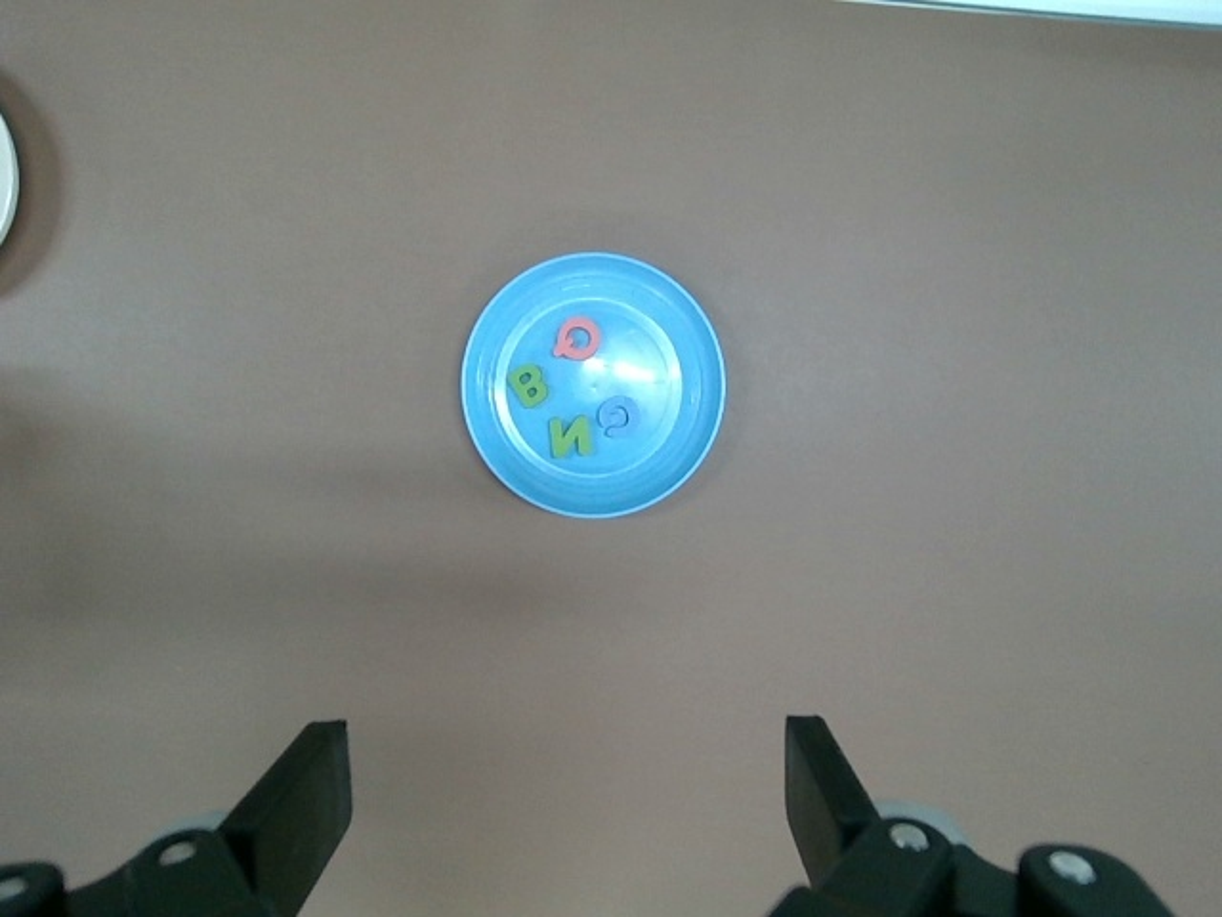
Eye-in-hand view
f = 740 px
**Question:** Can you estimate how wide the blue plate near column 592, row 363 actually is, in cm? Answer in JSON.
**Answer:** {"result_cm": 19.6}

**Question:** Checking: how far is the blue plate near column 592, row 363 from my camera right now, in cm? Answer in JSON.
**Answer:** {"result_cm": 57.0}

